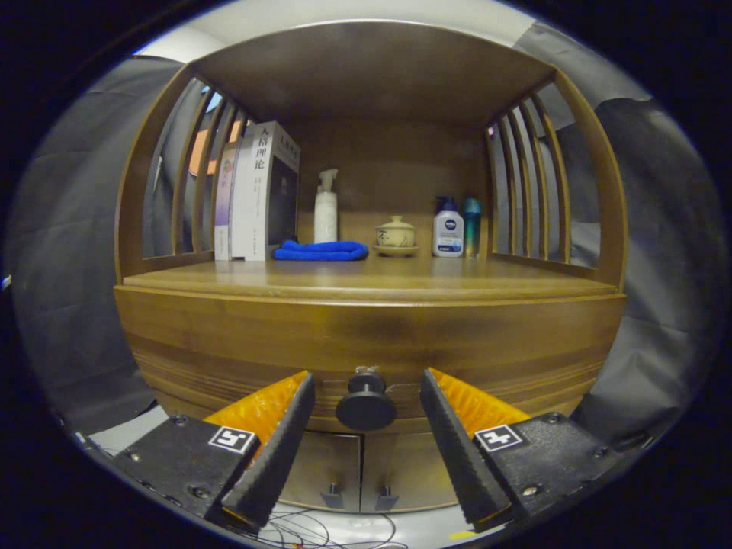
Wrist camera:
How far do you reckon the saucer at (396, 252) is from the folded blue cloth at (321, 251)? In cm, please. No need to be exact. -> Roughly 14 centimetres in a straight line.
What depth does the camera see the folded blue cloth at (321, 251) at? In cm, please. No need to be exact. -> Maybe 37 centimetres.
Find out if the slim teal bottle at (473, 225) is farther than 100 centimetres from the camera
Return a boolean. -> False
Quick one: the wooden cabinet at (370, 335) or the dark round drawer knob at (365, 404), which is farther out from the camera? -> Looks like the wooden cabinet.
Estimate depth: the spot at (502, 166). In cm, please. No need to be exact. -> Looks like 43 centimetres.
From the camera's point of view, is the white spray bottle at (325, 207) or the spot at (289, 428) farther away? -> Looks like the white spray bottle at (325, 207).
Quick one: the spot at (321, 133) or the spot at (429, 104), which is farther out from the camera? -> The spot at (321, 133), it's more distant.
